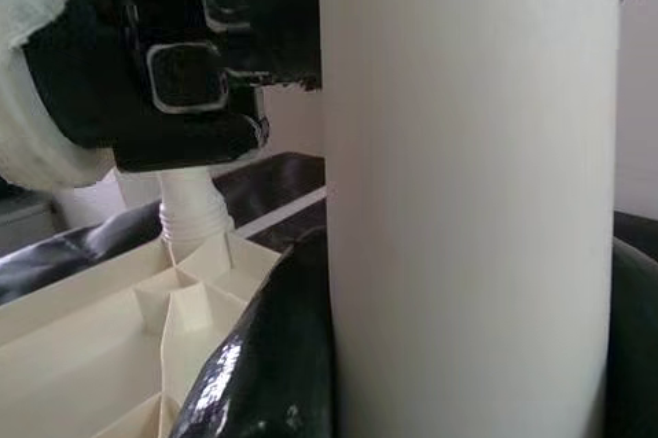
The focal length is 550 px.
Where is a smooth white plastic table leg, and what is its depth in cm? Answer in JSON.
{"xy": [464, 205], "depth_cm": 5.7}
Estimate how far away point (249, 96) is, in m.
0.089
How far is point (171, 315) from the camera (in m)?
0.410
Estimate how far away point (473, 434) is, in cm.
6.0
